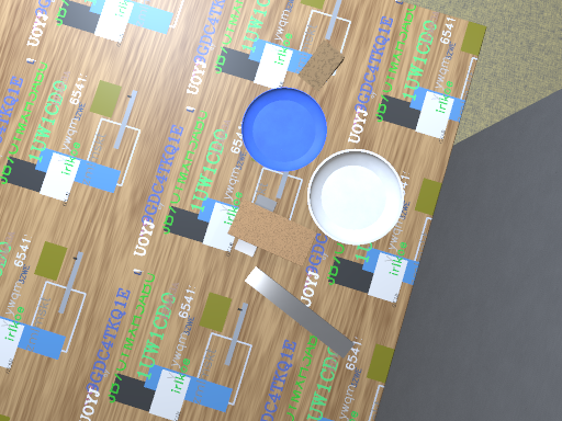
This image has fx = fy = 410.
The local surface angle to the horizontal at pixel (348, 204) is 0 deg.
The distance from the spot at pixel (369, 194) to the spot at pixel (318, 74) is 0.236 m.
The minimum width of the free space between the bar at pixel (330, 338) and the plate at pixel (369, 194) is 0.120 m.
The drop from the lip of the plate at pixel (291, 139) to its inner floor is 0.012 m.
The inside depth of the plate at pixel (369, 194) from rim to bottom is 0.018 m.
